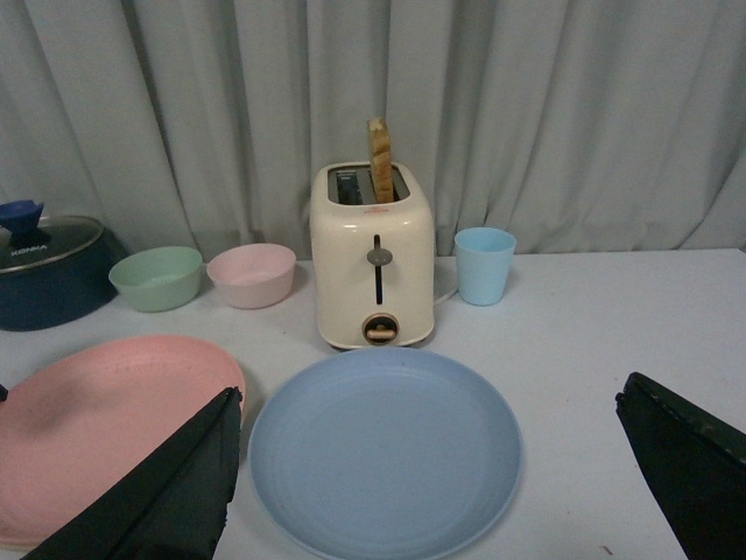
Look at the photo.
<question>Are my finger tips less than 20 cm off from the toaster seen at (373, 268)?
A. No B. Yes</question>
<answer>A</answer>
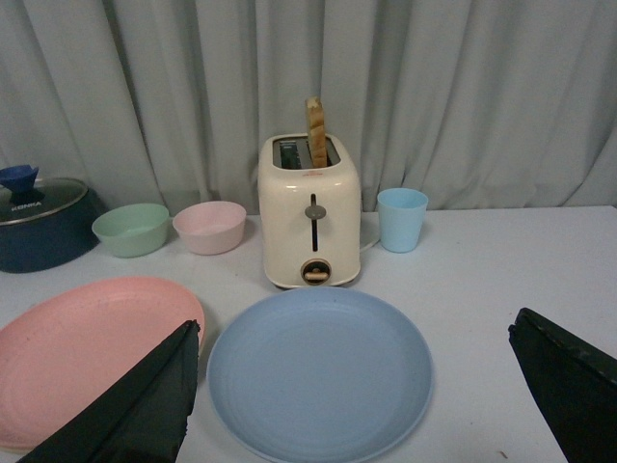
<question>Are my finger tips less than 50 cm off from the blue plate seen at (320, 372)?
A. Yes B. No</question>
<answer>A</answer>
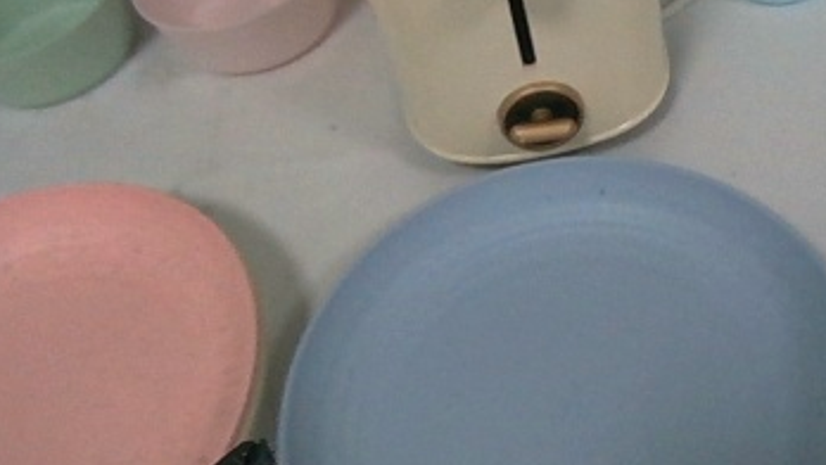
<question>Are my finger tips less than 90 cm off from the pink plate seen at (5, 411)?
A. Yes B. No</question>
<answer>A</answer>
